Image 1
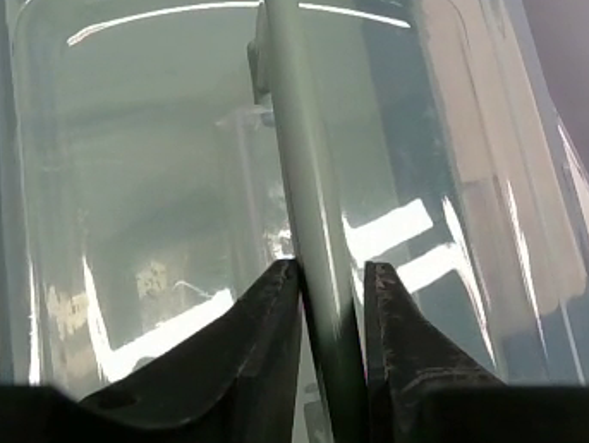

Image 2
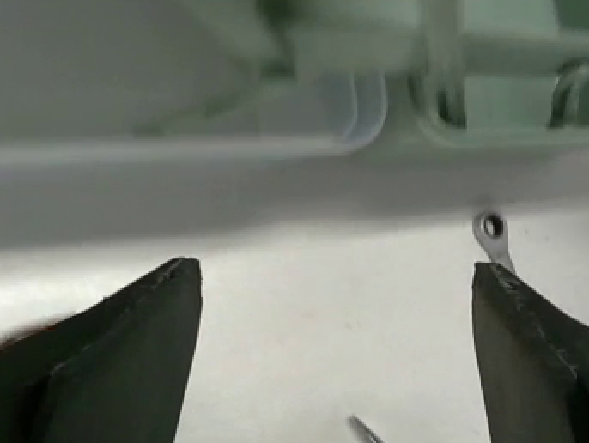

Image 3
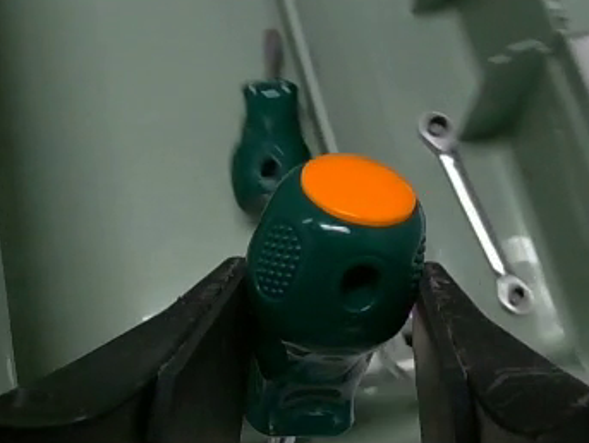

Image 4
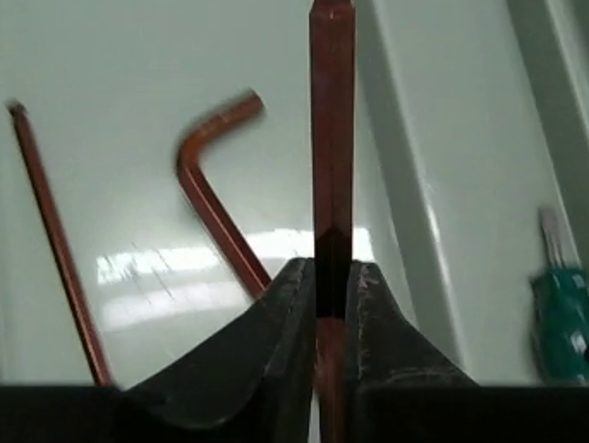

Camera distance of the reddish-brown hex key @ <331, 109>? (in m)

0.128

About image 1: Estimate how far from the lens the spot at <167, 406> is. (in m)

0.074

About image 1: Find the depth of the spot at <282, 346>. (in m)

0.103

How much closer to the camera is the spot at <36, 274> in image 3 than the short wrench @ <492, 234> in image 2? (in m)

0.128

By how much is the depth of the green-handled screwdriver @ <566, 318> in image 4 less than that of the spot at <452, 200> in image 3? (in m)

0.098

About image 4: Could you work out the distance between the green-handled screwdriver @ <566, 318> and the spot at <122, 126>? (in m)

0.225

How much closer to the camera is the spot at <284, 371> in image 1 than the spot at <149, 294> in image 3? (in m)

0.183

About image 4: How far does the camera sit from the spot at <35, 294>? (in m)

0.259

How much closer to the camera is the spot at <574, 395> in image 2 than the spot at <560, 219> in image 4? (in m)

0.284

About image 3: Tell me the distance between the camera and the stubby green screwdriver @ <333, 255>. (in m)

0.119

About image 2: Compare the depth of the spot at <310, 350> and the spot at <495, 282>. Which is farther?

spot at <310, 350>

